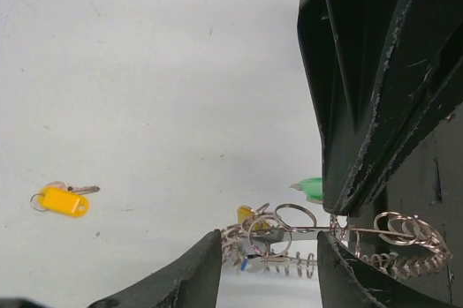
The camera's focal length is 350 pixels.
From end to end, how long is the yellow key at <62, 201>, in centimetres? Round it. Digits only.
5
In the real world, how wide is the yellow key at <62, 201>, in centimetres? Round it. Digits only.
2
